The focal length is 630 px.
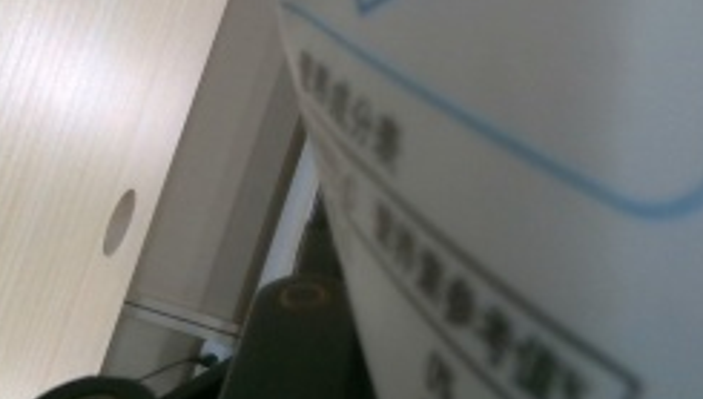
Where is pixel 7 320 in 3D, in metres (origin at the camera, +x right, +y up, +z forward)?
(-0.167, -0.058, 0.314)

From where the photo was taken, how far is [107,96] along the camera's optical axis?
13.59 inches

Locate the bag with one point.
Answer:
[667, 99]

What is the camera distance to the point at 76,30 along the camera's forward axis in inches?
11.10

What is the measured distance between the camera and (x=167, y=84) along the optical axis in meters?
0.45

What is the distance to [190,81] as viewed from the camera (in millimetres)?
505

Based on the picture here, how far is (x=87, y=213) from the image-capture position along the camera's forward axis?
0.38 meters

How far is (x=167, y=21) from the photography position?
0.40 meters

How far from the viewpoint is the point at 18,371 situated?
0.35 meters

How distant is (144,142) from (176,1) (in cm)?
9.9

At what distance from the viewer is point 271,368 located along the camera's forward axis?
7.3 centimetres

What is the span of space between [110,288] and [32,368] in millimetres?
105

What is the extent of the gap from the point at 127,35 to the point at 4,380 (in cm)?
19.2

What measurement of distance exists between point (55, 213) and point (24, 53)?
4.25 inches

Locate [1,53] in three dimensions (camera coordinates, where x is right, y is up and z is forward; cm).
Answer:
(-12.9, 5.4, 23.2)
